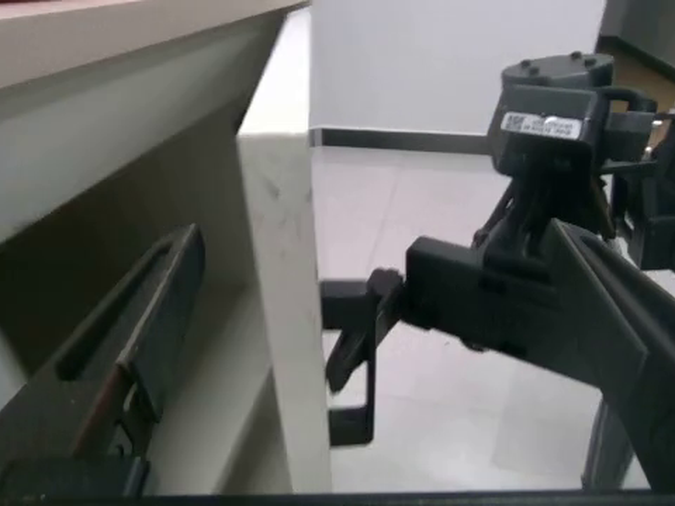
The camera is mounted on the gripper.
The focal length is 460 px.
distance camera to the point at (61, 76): 19.9 centimetres
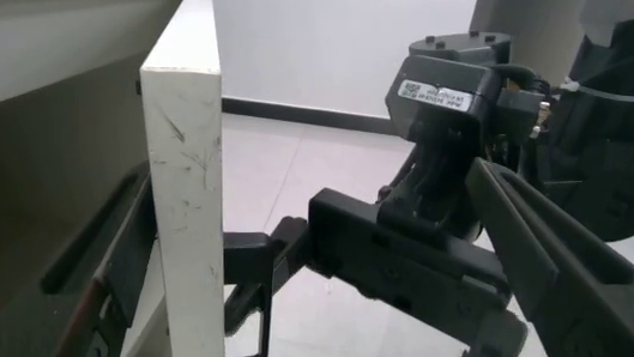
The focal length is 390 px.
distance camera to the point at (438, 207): 19.7 centimetres
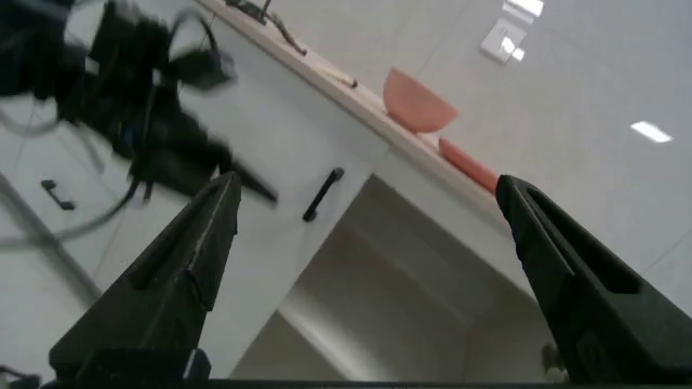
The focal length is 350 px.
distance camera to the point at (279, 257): 59.7 centimetres
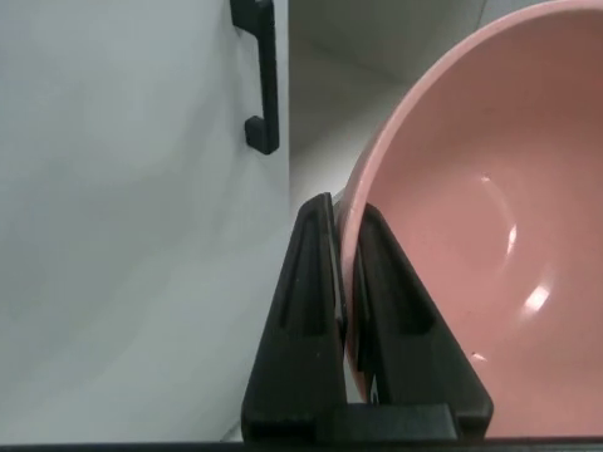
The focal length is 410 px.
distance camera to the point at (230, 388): 51.5 centimetres
